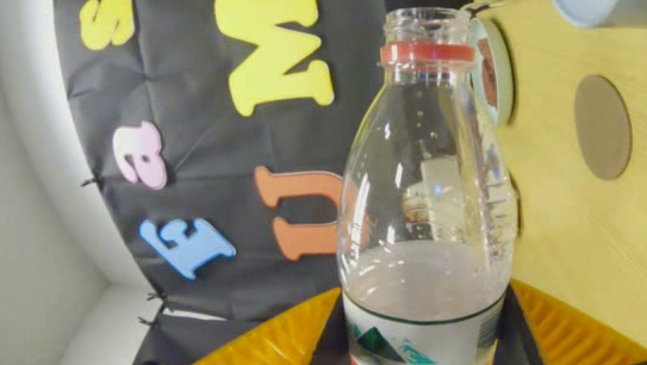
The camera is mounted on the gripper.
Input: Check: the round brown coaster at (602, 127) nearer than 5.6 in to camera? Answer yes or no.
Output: No
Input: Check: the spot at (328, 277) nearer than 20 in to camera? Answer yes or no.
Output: No
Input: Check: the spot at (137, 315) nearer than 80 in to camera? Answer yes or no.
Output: Yes
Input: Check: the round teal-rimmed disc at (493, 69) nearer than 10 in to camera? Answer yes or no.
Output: No
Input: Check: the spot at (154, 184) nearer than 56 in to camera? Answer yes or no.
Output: Yes
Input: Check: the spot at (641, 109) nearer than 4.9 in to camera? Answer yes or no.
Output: No
